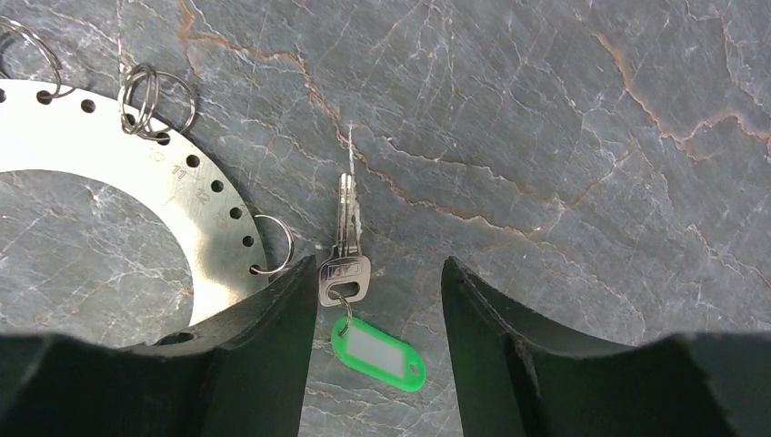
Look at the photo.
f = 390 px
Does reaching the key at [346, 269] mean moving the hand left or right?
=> That's left.
